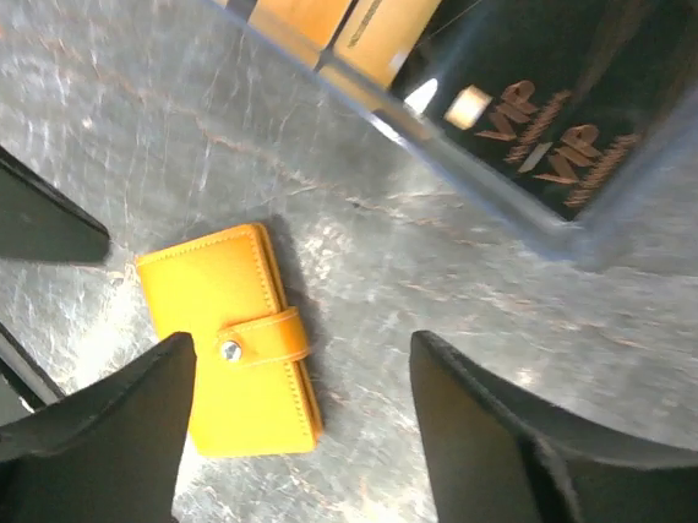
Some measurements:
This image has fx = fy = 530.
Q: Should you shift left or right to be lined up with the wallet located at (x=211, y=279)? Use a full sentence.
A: To reach the wallet located at (x=211, y=279), the hand has to go left.
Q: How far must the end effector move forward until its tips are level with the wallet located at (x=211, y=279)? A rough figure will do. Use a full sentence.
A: Looking down the gripper's axis, the fingertips are behind the wallet located at (x=211, y=279) by 3 in.
